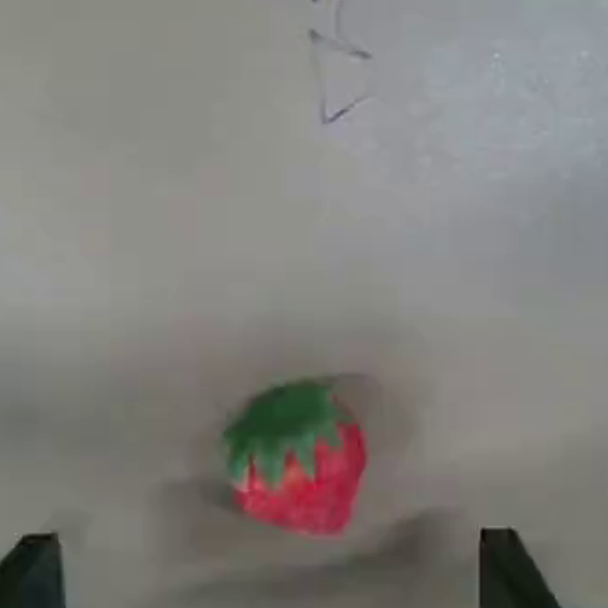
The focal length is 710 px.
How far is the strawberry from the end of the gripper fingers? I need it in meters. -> 0.022 m.
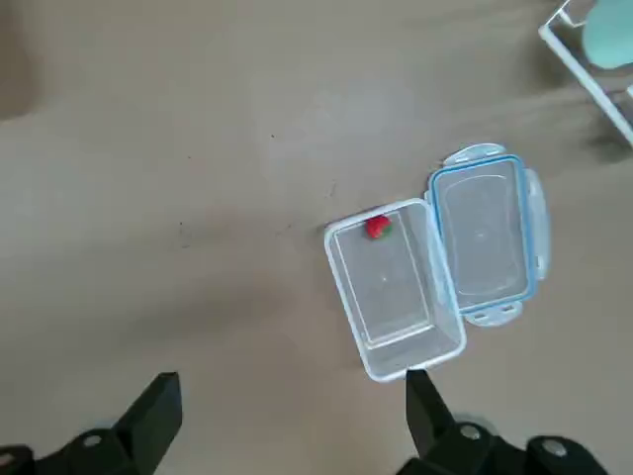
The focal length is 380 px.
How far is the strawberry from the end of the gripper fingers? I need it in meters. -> 0.333 m.
